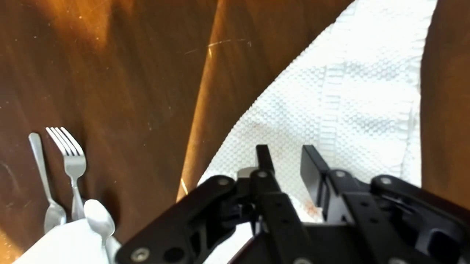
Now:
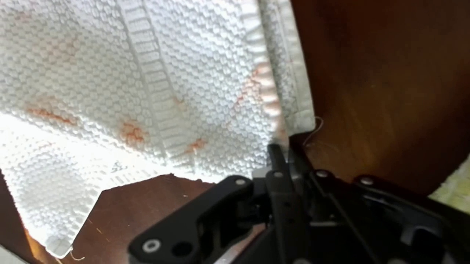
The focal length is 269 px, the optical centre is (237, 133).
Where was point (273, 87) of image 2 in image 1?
hidden
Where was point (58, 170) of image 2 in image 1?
hidden
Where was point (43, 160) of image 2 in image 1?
hidden
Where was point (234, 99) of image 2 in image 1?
hidden
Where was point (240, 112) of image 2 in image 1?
hidden
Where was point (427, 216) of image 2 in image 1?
on the gripper
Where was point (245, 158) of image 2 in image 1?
hidden
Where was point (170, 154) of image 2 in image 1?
hidden
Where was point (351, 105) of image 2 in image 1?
hidden
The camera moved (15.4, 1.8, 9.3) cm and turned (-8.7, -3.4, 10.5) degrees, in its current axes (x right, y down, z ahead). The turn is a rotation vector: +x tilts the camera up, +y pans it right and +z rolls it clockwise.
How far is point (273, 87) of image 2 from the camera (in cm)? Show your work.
Match in image 1: hidden, so can't triangulate
Estimated depth: about 15.2 cm
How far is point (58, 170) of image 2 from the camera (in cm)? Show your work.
Match in image 1: hidden, so can't triangulate
Estimated depth: about 19.5 cm
